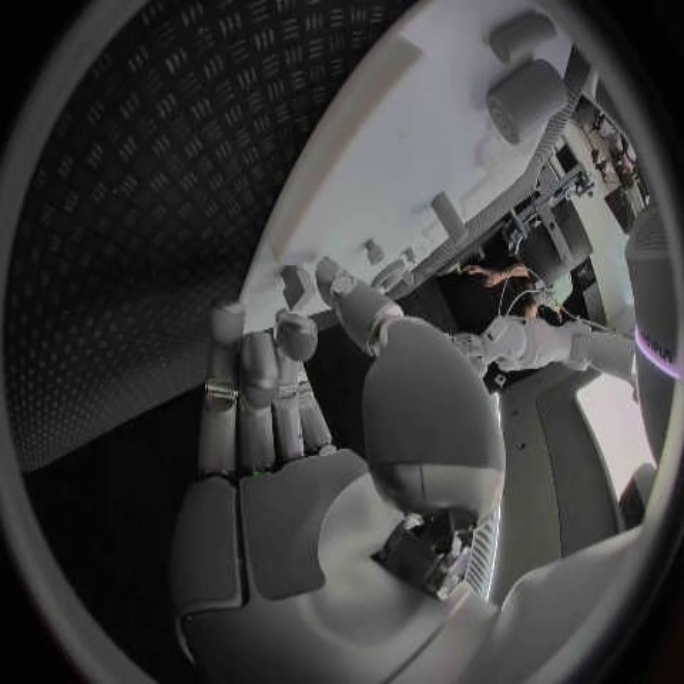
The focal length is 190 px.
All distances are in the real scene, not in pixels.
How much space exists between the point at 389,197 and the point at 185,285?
12.8 centimetres

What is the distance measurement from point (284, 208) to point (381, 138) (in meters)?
0.051

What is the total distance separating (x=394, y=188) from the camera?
96 millimetres

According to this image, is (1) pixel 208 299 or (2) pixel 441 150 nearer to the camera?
(2) pixel 441 150

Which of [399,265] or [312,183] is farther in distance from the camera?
[399,265]

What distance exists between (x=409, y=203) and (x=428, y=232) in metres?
0.132

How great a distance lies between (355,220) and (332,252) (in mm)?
26

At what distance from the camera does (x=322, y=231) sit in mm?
98

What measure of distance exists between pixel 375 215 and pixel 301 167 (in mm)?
58

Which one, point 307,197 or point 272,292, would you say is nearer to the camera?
point 307,197

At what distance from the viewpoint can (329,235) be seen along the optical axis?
0.106m

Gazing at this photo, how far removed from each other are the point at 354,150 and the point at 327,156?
11mm

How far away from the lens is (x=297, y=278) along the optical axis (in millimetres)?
126

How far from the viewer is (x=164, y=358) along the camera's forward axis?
12.6 cm

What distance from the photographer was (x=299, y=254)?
105 mm

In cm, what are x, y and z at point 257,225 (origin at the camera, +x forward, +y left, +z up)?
(9.2, 4.3, 5.0)

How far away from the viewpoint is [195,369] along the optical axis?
0.187 m

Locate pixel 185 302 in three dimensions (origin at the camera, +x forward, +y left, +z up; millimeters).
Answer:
(100, 97, 20)

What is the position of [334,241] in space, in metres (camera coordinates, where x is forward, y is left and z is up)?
(0.114, 0.002, 0.050)

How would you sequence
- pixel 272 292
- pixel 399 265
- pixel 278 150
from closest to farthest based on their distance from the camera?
pixel 278 150
pixel 272 292
pixel 399 265

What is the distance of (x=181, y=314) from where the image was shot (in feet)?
0.346

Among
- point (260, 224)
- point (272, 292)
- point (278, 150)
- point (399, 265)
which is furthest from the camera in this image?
point (399, 265)

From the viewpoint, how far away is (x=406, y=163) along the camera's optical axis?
0.080 meters
